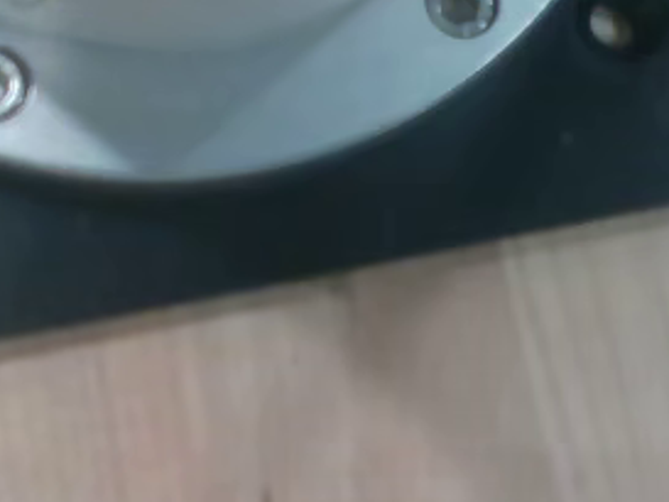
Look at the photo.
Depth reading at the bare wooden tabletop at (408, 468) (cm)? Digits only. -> 18.3
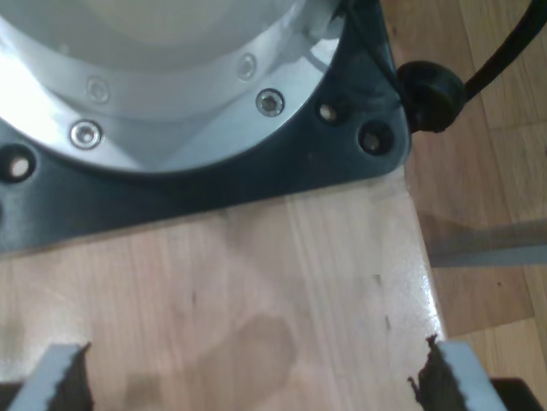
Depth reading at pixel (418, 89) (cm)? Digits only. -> 19.0
